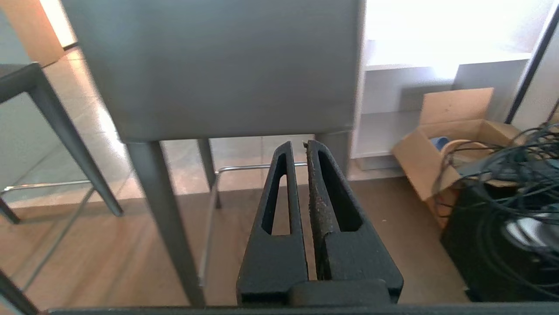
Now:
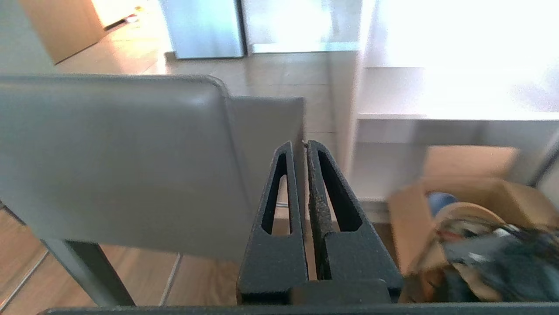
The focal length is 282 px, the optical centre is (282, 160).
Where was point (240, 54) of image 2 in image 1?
hidden
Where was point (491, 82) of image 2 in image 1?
[464, 40]
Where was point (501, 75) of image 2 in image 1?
[470, 36]
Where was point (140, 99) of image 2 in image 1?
out of view
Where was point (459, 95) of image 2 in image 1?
[443, 49]
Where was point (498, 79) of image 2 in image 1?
[469, 38]
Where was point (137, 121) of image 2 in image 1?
out of view
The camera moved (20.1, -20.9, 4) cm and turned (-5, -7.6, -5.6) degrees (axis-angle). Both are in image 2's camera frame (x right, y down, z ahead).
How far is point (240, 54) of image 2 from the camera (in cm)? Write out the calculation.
Match in image 1: hidden, so can't triangulate
Depth ≈ 239.7 cm
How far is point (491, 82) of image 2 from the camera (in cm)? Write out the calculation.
Match in image 1: (464, 40)
Lens distortion: small
Without the rotation = (464, 40) rotated by (5, 7.6, 5.6) degrees = (546, 18)
Parallax in y = 18 - 82 = -64 px
Pixels from centre = 18 - 160 = -142 px
Depth = (focal length · move down - pixels from centre · move ahead) / parallax = (282 · (-20.9) - (-142) · 4) / (-64) = (-5893.8 - (-568)) / (-64) = -5325.8 / (-64) = 83.2 cm
